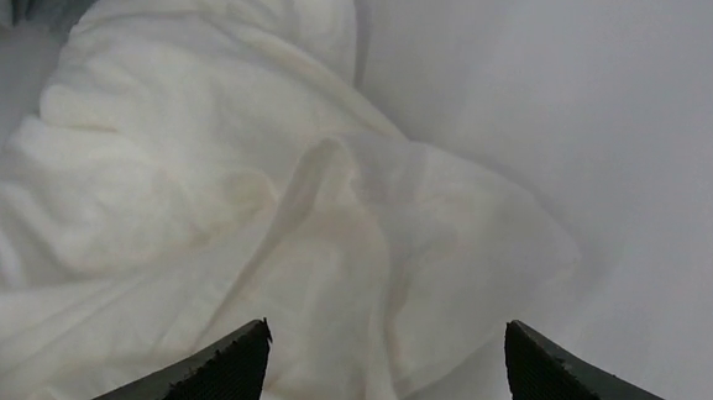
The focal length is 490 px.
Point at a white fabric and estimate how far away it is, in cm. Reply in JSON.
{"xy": [202, 182], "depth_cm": 19.4}
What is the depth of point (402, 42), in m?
0.23
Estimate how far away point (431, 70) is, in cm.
22.9
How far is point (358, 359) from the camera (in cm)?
19.0
